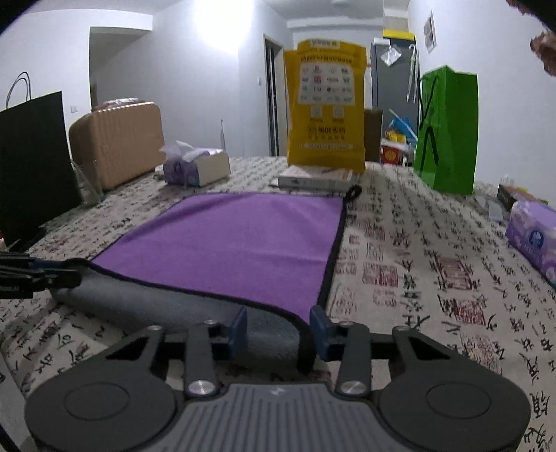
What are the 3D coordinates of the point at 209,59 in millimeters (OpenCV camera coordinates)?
(-838, -2278, 2385)

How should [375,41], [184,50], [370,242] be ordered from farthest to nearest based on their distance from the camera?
1. [184,50]
2. [375,41]
3. [370,242]

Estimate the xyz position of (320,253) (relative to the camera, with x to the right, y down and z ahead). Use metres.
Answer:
(0.043, 0.003, 0.265)

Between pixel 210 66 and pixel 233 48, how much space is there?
14.10 inches

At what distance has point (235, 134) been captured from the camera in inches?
110.60

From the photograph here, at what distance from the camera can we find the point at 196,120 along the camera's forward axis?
2.814 meters

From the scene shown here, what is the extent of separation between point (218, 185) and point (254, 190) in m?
0.102

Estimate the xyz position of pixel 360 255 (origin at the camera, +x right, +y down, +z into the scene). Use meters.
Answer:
(0.087, 0.005, 0.267)

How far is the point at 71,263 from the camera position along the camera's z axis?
0.724ft

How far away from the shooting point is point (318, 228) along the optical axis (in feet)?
1.018

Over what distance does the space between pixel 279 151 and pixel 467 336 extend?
169.84 inches

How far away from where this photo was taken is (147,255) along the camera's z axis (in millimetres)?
281

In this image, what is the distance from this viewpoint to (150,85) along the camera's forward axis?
2.693m

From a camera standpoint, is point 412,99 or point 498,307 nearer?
point 498,307

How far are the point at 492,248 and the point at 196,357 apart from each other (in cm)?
36.2

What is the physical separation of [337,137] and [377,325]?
455 mm

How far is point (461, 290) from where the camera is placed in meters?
0.200

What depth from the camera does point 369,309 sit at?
0.641 ft

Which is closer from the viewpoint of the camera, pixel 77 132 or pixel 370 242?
pixel 370 242

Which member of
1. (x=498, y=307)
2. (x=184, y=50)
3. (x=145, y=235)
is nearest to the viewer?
(x=498, y=307)

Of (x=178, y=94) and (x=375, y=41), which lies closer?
(x=375, y=41)

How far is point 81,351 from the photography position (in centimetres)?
15.6

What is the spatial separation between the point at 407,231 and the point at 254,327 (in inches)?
9.73
